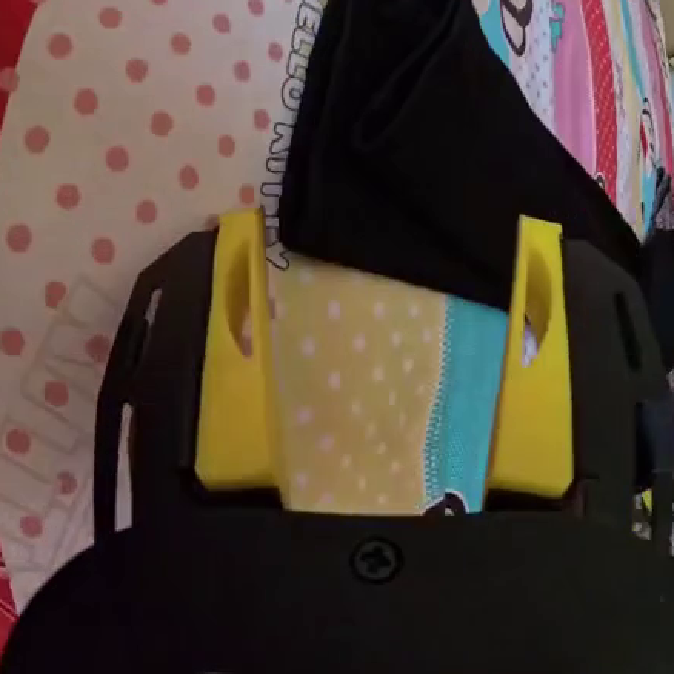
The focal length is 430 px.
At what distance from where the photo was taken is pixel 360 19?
0.539ft

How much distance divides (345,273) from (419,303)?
51 mm

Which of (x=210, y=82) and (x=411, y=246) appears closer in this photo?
(x=210, y=82)

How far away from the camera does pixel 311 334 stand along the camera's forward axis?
18.0 cm

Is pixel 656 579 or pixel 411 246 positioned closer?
pixel 656 579

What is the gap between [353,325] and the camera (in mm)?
195

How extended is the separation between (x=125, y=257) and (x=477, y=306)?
20.3cm

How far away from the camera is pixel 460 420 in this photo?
0.266 meters

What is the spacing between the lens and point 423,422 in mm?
238

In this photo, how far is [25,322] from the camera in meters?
0.115

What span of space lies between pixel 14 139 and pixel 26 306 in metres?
0.049

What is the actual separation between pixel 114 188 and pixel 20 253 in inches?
1.41

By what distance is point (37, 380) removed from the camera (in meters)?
0.119

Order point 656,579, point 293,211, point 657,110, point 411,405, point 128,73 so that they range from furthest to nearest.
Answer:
point 657,110
point 411,405
point 293,211
point 128,73
point 656,579

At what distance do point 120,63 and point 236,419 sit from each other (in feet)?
0.393

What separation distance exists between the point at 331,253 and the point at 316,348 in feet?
0.131

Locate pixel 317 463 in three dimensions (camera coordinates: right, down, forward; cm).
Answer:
(-0.9, 5.6, 19.1)

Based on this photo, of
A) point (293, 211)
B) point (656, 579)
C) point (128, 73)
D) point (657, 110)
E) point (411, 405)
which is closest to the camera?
point (656, 579)

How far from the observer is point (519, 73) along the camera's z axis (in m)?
0.300

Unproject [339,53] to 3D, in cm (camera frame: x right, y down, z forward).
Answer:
(-0.2, -12.0, 16.0)

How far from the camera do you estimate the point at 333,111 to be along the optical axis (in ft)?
0.541

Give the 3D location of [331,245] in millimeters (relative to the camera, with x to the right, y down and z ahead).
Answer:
(-3, -37, 176)
